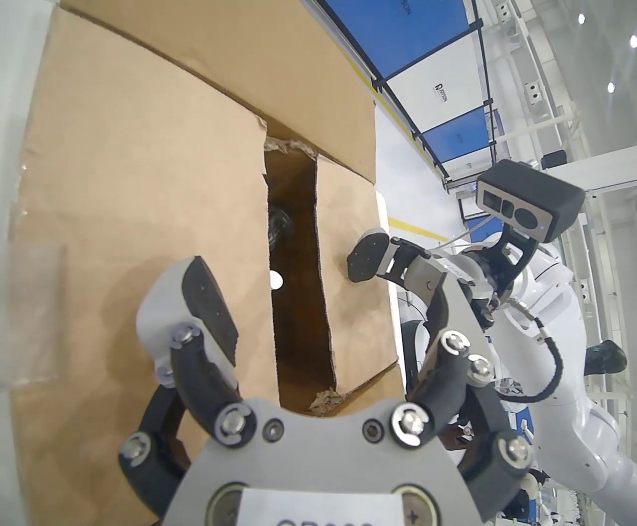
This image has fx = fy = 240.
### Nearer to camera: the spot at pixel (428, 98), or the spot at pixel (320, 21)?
the spot at pixel (320, 21)

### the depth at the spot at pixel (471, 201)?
6.29 m

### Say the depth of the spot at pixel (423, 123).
3.38 m

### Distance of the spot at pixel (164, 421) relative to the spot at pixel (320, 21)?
2.65 m

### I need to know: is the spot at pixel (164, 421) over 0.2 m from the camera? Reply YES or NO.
NO

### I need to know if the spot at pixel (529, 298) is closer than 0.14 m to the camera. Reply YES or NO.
NO

